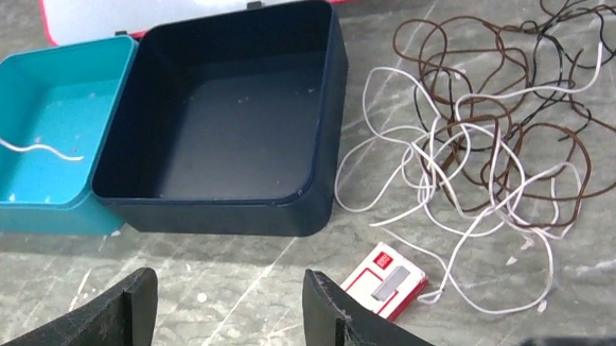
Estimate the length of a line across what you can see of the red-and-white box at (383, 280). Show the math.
Actual size ~ 3.9 cm
Opposite edges: (362, 262), (409, 303)
Size in the image = sqrt((409 - 362)**2 + (303 - 262)**2) = 62 px
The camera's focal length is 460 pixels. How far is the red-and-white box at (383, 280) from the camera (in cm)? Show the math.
Depth = focal length * actual size / size in the image = 460 * 3.9 / 62 = 28.9 cm
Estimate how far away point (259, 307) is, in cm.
33.6
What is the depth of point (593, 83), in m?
0.320
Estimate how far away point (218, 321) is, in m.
0.342
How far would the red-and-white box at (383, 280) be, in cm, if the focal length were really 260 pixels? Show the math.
Depth = focal length * actual size / size in the image = 260 * 3.9 / 62 = 16.4 cm
